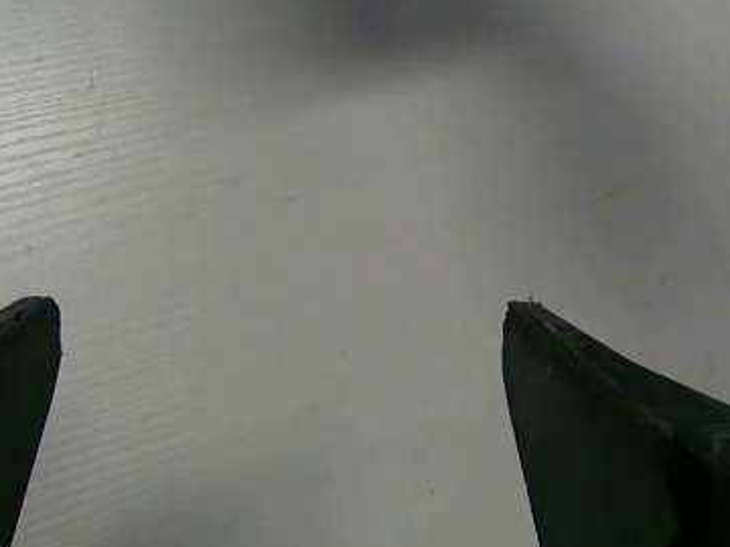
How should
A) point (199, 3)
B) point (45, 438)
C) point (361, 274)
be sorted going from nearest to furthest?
point (45, 438), point (199, 3), point (361, 274)

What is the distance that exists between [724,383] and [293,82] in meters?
0.281

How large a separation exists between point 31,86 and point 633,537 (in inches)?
9.30

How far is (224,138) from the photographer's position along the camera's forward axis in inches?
11.55

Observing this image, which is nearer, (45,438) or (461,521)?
(45,438)

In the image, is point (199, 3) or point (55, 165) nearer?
point (55, 165)

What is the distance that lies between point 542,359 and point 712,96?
0.385m

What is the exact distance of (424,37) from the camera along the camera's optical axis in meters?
0.349

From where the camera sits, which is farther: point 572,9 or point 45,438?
point 572,9

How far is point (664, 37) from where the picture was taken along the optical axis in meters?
0.437

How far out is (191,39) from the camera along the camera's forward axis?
0.290 m

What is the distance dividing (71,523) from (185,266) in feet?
0.304

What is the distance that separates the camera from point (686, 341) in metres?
0.419

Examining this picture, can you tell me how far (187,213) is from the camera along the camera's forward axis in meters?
0.283

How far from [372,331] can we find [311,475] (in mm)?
60

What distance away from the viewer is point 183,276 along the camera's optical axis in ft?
0.919

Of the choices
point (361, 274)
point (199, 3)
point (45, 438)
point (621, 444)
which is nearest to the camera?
point (621, 444)

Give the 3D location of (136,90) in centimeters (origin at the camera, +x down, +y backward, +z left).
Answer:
(-6.6, -27.7, 8.2)

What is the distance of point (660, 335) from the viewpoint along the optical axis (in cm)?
40.9

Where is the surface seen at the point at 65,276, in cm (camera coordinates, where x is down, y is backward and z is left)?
(0.1, -25.8, 9.9)

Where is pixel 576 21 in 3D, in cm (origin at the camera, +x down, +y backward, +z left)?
(-12.7, -40.1, -10.6)

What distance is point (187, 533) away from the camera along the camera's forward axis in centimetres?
27.3

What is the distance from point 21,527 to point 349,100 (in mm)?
198
